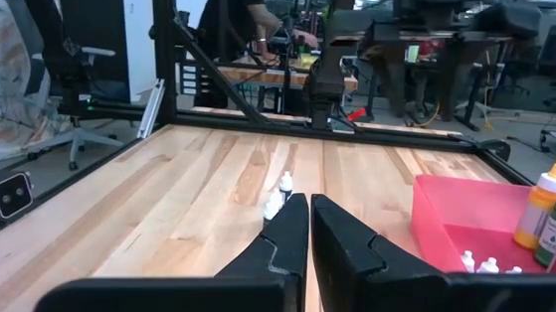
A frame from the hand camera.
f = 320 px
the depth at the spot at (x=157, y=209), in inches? About 17.1 inches.
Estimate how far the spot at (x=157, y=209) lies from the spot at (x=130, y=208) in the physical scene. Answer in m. About 0.034 metres.
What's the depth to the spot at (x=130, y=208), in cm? About 42.9 centimetres.
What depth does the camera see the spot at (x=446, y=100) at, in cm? About 30.9 centimetres.
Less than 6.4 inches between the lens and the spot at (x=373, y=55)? No.
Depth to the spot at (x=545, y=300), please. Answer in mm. About 34 millimetres.
